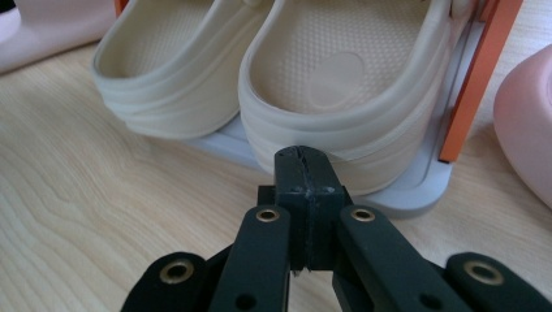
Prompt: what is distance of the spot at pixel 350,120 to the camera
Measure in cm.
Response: 9.6 centimetres

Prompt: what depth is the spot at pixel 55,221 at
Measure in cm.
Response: 18.5 centimetres

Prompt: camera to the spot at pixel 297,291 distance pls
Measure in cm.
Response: 12.8 centimetres

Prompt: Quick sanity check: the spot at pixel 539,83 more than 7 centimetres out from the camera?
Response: yes

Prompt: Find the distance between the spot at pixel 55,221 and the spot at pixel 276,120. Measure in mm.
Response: 175 millimetres

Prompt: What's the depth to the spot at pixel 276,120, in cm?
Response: 10.5 centimetres

